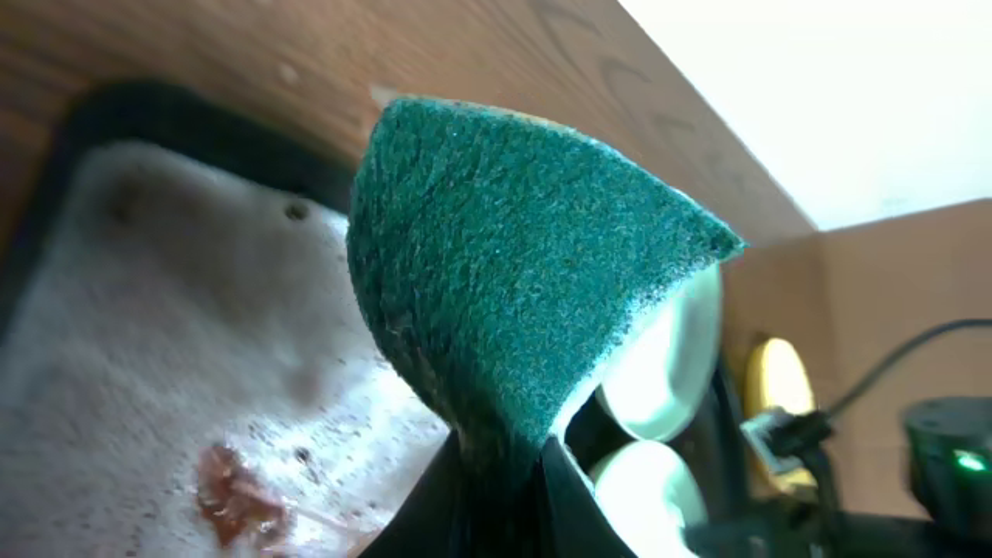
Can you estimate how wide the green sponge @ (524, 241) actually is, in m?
0.059 metres
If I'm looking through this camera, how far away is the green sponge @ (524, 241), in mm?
87 millimetres
